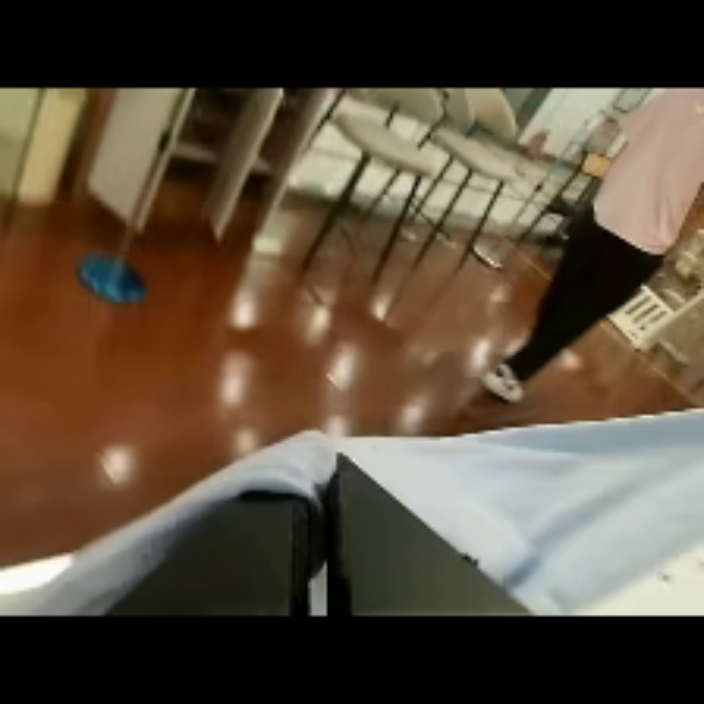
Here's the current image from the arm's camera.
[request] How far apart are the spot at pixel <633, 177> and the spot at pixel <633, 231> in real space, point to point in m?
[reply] 0.16 m.
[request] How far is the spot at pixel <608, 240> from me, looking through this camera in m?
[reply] 2.42 m.
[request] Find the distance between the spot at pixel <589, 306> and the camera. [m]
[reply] 2.59 m.
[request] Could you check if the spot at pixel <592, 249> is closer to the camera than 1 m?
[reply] No.
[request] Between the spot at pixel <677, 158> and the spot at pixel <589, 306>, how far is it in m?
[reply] 0.57 m.
